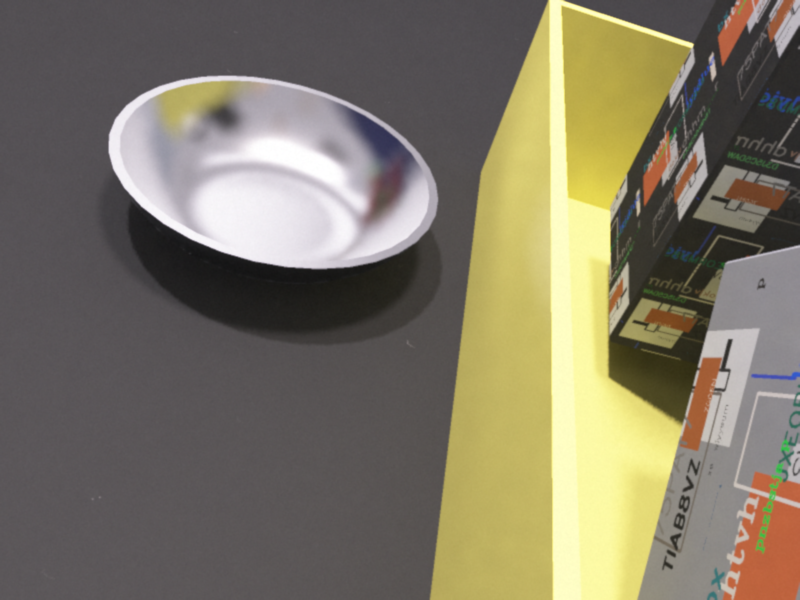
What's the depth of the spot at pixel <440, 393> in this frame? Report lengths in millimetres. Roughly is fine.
approximately 246 mm

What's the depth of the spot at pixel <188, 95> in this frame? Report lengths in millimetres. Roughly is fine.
approximately 286 mm

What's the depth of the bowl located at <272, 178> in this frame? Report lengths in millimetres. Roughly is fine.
approximately 296 mm

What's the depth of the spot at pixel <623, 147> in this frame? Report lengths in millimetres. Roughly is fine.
approximately 326 mm

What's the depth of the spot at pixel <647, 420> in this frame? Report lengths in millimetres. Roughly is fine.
approximately 257 mm

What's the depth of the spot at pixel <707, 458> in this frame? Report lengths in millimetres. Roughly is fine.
approximately 174 mm

